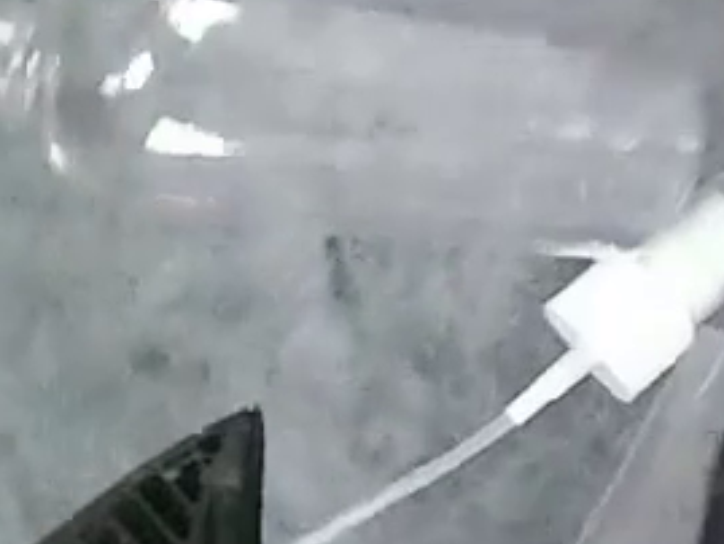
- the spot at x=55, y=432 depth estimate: 21.3cm
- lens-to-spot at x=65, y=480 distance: 21.5cm
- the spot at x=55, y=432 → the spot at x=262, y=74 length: 7.2cm
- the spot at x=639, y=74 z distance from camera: 22.4cm
